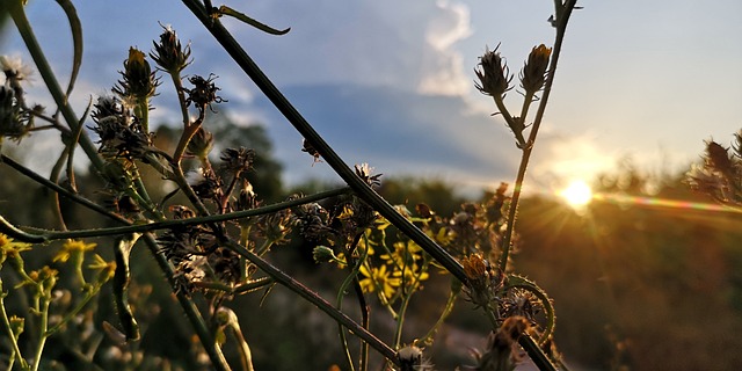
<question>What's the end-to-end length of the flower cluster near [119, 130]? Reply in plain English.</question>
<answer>I'd put the flower cluster near [119, 130] at 22 millimeters.</answer>
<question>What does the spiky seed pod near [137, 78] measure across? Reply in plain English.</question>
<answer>13 millimeters</answer>
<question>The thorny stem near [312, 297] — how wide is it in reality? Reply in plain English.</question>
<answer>I'd say 3 millimeters.</answer>
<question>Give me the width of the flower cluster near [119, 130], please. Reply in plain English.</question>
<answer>15 millimeters wide.</answer>
